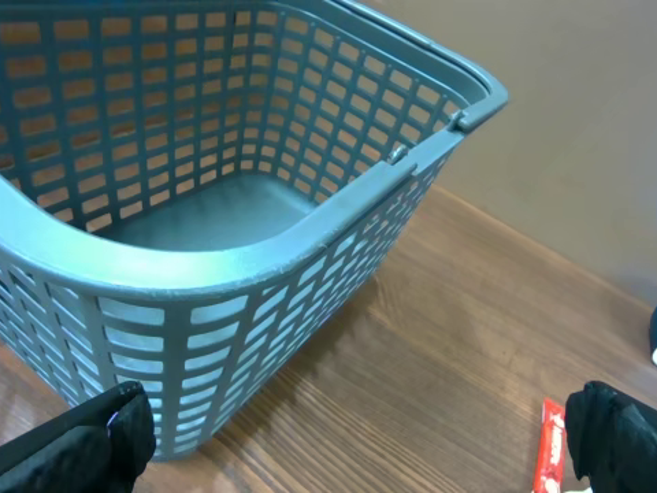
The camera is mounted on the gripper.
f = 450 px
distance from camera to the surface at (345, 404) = 17.2 inches
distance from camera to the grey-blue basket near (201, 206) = 22.6 inches
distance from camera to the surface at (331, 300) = 15.1 inches
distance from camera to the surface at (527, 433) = 18.3 inches
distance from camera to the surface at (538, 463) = 17.1 inches
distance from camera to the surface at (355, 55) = 20.6 inches
